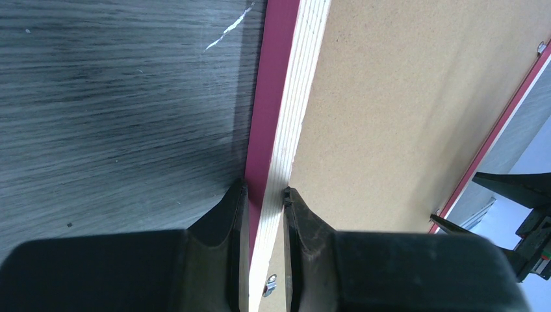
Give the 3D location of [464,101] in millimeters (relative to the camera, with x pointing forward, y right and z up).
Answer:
(266, 181, 52)

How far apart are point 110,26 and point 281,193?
0.105 metres

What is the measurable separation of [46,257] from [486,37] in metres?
0.298

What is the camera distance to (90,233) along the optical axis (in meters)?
0.117

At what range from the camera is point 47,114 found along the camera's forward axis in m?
0.087

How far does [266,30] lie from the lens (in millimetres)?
114

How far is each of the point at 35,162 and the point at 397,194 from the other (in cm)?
27.7

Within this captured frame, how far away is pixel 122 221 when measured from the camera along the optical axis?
0.123m

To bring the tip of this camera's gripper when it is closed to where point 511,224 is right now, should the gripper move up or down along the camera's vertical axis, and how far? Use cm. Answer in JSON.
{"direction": "down", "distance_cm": 14.7}

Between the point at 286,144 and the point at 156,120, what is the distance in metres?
0.059

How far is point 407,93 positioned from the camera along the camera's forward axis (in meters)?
0.199

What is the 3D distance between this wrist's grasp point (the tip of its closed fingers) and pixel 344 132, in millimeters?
63

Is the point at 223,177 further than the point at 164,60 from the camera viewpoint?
Yes

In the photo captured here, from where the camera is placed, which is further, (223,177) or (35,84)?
(223,177)

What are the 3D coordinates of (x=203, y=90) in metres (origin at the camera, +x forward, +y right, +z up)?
(0.113, -0.029, 0.027)

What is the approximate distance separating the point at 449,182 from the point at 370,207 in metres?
0.187

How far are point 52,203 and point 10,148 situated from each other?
25 mm

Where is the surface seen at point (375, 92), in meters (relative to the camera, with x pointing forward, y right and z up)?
(0.175, 0.063, 0.040)

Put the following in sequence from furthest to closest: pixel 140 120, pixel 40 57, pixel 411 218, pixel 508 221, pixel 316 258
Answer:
pixel 508 221
pixel 411 218
pixel 140 120
pixel 40 57
pixel 316 258

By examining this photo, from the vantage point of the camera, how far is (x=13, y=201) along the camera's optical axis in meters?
0.094

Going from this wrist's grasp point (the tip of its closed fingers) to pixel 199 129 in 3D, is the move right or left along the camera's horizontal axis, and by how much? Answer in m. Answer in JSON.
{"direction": "left", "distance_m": 0.030}

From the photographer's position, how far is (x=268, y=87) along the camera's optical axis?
122 mm

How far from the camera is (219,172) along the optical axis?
140 mm

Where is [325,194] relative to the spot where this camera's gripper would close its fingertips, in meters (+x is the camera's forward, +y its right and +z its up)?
(0.050, 0.039, -0.009)

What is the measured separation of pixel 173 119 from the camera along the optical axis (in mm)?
112

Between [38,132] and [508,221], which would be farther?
[508,221]

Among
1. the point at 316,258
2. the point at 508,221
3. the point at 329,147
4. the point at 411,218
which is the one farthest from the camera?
the point at 508,221
